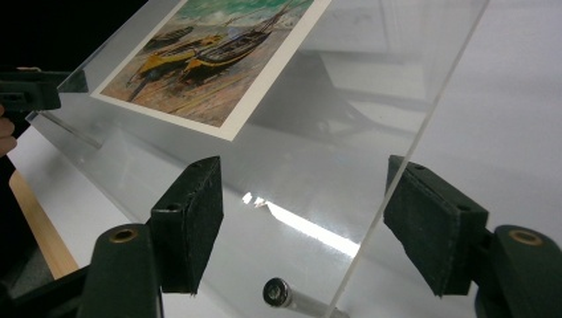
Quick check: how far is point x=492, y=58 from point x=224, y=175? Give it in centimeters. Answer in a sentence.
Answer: My estimate is 17.8 cm.
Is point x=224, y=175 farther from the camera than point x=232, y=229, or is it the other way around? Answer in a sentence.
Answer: Point x=224, y=175 is farther.
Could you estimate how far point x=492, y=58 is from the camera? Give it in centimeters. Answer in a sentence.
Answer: I'd estimate 15.9 cm.
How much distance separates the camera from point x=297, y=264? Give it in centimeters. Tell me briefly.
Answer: Roughly 14.9 cm from the viewpoint.
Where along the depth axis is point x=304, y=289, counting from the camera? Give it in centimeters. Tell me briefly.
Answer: Close to 14.0 cm.
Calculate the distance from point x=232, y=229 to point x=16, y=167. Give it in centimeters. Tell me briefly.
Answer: Estimated: 38.3 cm.
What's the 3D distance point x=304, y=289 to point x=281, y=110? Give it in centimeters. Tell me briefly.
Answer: Straight line: 12.4 cm.
